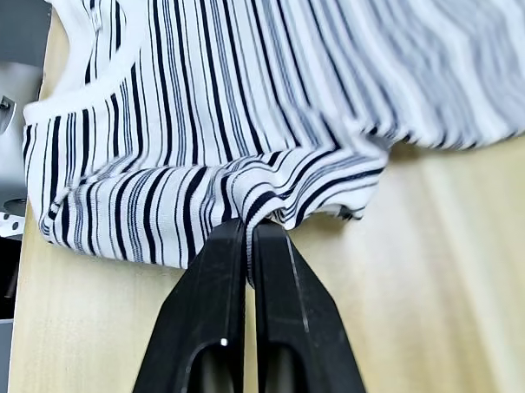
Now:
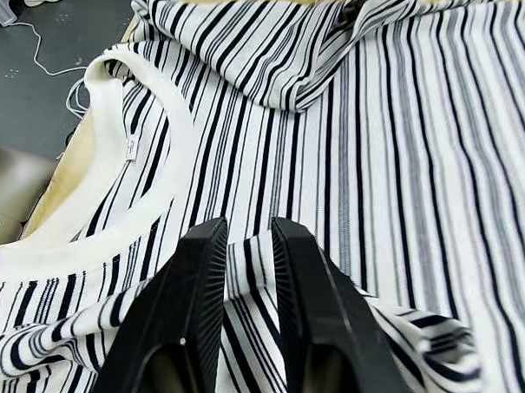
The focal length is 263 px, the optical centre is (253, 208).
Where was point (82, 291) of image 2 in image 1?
[95, 121]
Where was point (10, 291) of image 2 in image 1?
[43, 126]
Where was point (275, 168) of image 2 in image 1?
[211, 4]
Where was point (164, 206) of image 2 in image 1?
[135, 53]
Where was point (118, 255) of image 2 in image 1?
[113, 93]
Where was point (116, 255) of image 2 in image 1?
[112, 94]
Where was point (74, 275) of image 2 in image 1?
[86, 110]
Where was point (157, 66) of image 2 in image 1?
out of view
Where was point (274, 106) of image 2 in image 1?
out of view
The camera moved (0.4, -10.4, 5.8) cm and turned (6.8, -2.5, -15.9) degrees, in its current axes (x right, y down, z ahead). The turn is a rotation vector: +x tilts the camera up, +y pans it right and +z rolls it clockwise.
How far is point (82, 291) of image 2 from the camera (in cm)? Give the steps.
Match in image 1: (95, 121)
Lens distortion: small
Corrected for the turn = (95, 121) rotated by (-6.8, 2.5, 15.9) degrees = (139, 120)
Parallax in y = 120 - 291 = -171 px
Pixels from centre = 120 - 208 = -88 px
Depth = (focal length × move down - pixels from centre × move ahead) / parallax = (263 × (-10.4) - (-88) × 5.8) / (-171) = (-2735.2 - (-510.4)) / (-171) = -2224.8 / (-171) = 13.0 cm
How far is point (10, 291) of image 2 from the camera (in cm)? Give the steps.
Match in image 1: (43, 126)
Lens distortion: small
Corrected for the turn = (43, 126) rotated by (-6.8, 2.5, 15.9) degrees = (93, 112)
Parallax in y = 112 - 291 = -179 px
Pixels from centre = 112 - 208 = -96 px
Depth = (focal length × move down - pixels from centre × move ahead) / parallax = (263 × (-10.4) - (-96) × 5.8) / (-179) = (-2735.2 - (-556.8)) / (-179) = -2178.4 / (-179) = 12.2 cm
